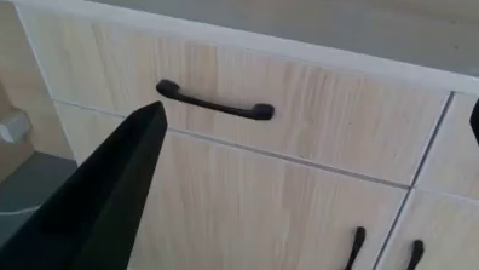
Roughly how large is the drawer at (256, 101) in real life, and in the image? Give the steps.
Actual span ≈ 44.6 cm
Opposite edges: (38, 56), (429, 138)
Span in the image = √((429 - 38)² + (138 - 56)²) = 400 px
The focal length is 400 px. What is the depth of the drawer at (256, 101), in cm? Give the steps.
Distance = focal length × actual span / span in the image = 400 × 44.6 / 400 = 44.6 cm
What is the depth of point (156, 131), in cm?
11.5
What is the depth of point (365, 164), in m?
0.44
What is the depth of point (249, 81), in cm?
40.4
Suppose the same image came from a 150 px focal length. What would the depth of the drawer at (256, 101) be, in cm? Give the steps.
Distance = focal length × actual span / span in the image = 150 × 44.6 / 400 = 16.7 cm
